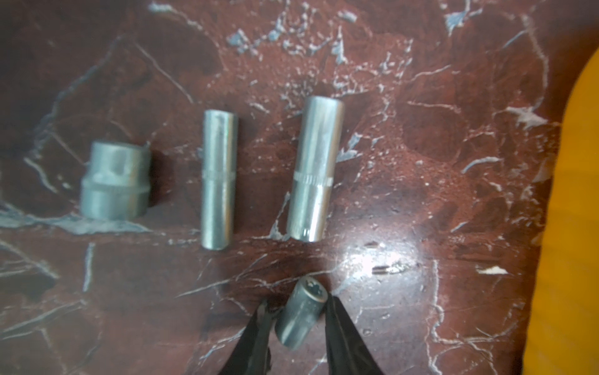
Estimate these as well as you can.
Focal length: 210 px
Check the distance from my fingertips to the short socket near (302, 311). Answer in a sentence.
Measured from the fingertips, the short socket near (302, 311) is 1.0 centimeters away.
